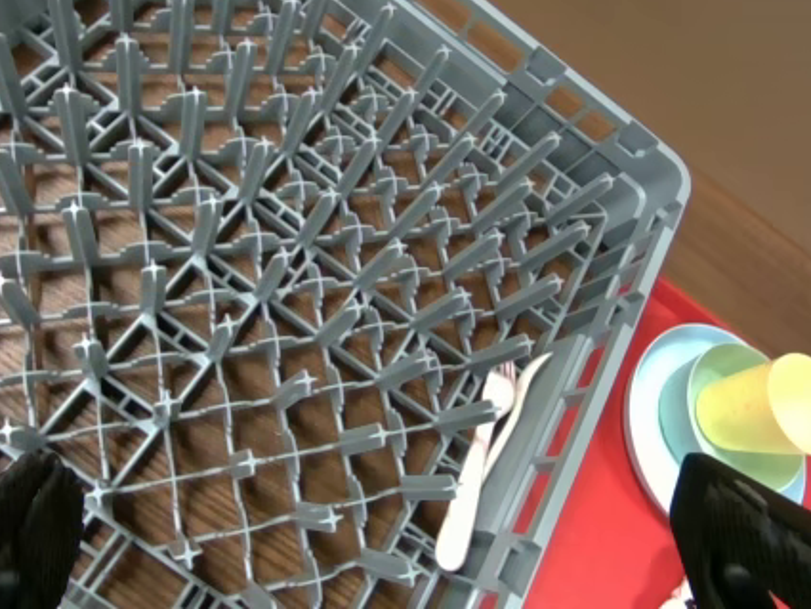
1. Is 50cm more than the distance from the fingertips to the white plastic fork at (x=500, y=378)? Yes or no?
yes
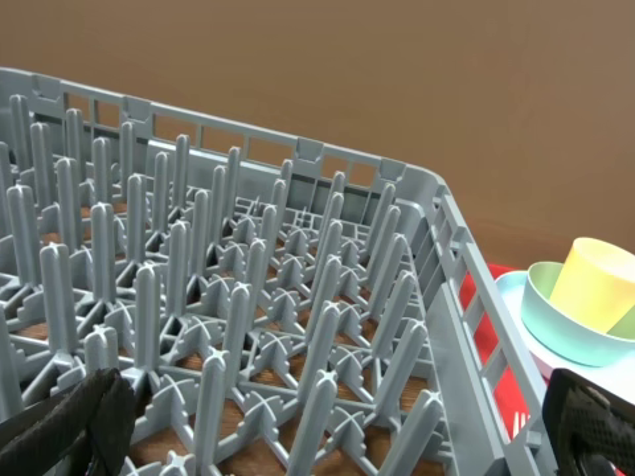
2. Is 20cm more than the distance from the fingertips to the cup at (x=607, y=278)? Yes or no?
no
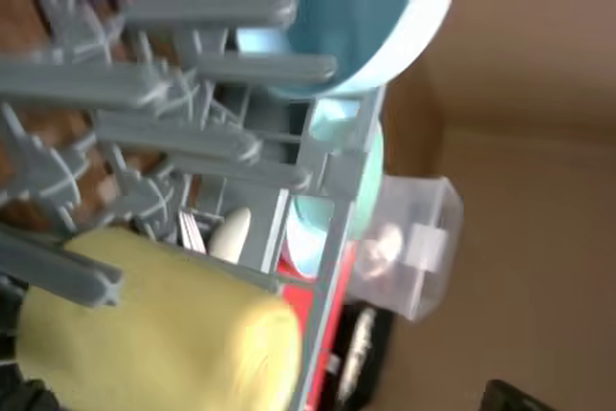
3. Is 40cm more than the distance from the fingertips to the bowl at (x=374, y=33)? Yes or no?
yes
